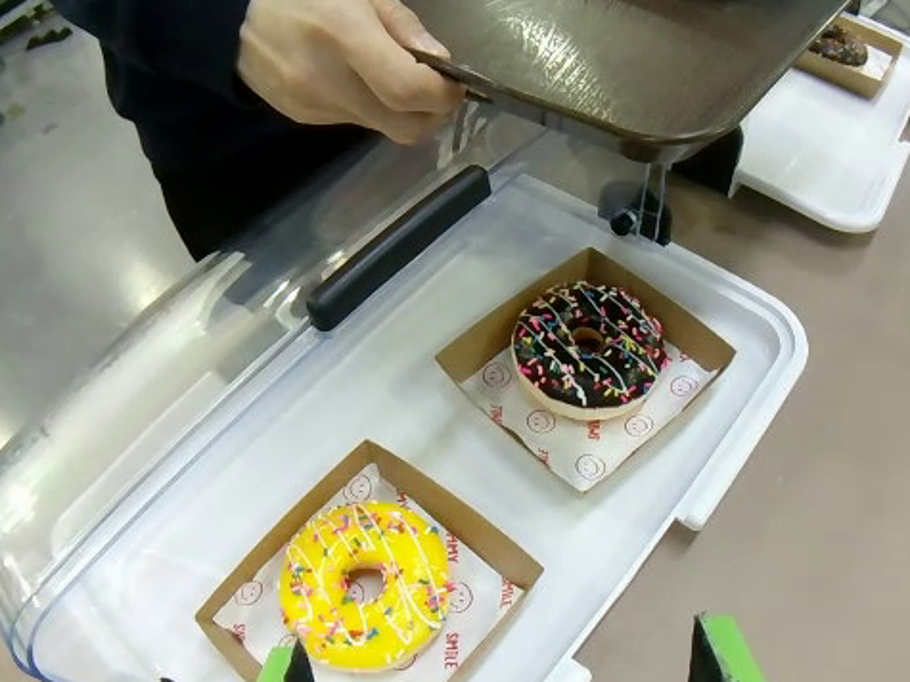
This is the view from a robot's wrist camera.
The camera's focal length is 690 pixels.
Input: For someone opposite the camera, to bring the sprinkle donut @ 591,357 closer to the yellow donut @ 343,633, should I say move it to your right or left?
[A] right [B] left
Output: A
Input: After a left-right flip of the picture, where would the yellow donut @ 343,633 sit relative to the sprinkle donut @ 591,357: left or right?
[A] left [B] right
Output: B
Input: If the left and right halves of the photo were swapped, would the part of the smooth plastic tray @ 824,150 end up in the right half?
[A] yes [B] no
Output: B
